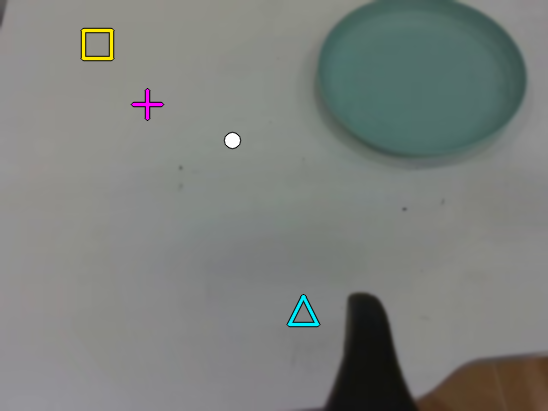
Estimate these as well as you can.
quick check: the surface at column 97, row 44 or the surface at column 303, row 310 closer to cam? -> surface at column 303, row 310
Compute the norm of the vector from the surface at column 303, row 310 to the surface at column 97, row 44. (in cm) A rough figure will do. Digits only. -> 37
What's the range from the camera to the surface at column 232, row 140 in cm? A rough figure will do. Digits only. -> 51
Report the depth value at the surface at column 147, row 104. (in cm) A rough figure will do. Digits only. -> 54
